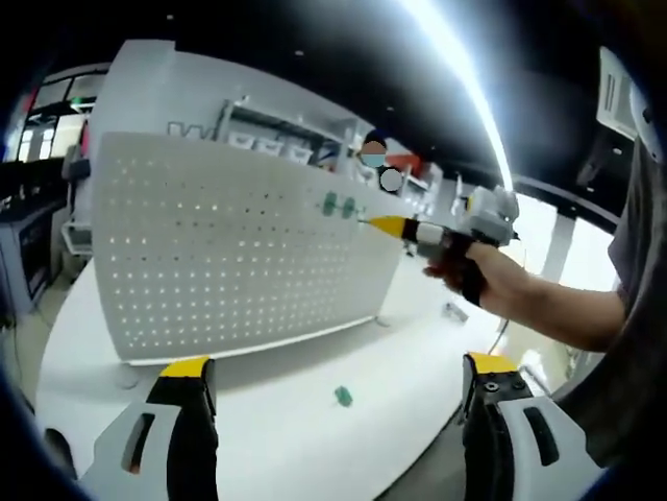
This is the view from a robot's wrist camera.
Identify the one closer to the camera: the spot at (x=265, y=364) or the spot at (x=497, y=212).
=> That's the spot at (x=497, y=212).
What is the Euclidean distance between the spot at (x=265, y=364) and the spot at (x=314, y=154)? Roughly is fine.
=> Roughly 312 cm in a straight line.
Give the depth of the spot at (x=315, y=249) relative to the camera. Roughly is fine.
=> Around 42 cm.
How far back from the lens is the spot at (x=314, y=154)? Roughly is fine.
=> 301 cm from the camera.
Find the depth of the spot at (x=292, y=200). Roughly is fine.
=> The depth is 35 cm.
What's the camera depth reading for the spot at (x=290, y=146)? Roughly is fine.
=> Estimated at 211 cm.
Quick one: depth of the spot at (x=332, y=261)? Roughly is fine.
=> Roughly 47 cm from the viewpoint.
